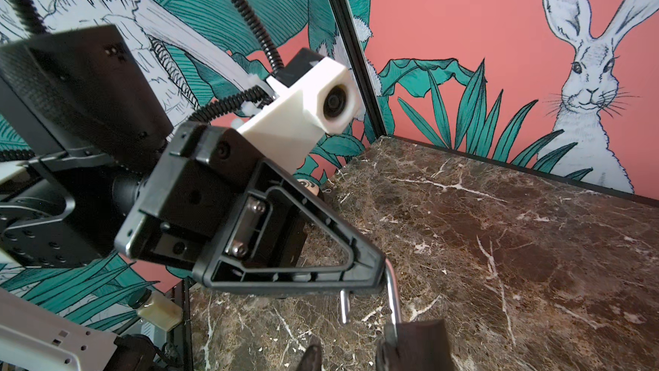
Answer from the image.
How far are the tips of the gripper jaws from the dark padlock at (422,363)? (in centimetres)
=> ~2.9 centimetres
